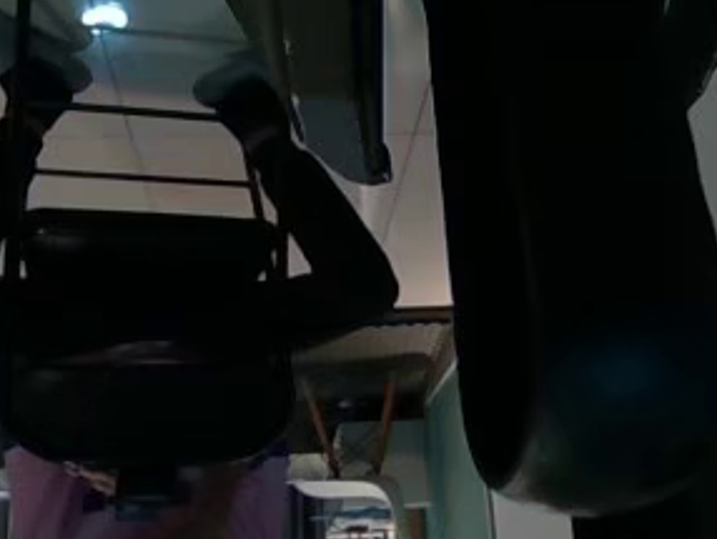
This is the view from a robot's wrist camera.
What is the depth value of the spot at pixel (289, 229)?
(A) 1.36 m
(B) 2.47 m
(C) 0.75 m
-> A
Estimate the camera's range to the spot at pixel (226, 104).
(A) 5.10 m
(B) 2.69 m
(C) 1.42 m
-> C
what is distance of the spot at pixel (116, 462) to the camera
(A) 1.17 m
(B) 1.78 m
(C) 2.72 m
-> A
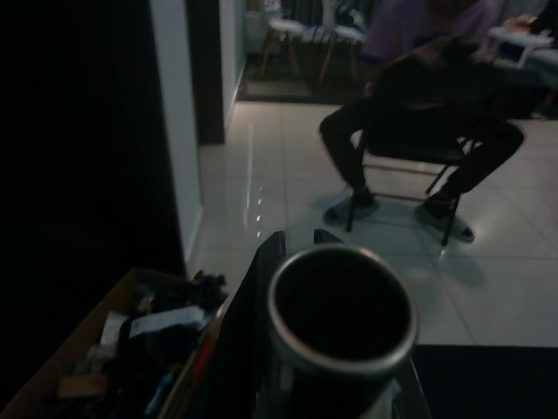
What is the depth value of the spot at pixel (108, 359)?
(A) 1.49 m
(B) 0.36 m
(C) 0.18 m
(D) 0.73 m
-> D
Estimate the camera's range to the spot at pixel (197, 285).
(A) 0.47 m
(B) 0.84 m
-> B
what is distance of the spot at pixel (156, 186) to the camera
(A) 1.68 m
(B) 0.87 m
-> B
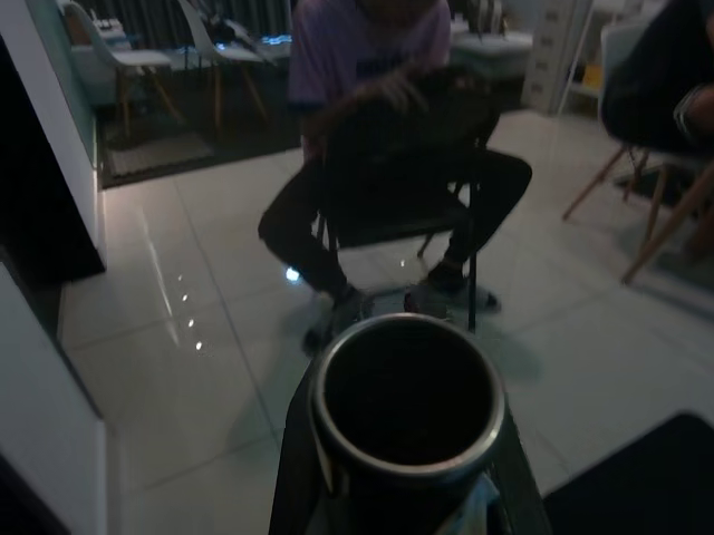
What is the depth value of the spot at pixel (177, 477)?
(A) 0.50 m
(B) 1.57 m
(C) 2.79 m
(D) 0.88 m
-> D
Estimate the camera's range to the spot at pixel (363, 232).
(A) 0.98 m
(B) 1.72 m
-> A
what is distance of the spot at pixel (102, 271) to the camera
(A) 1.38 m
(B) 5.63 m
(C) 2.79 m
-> A
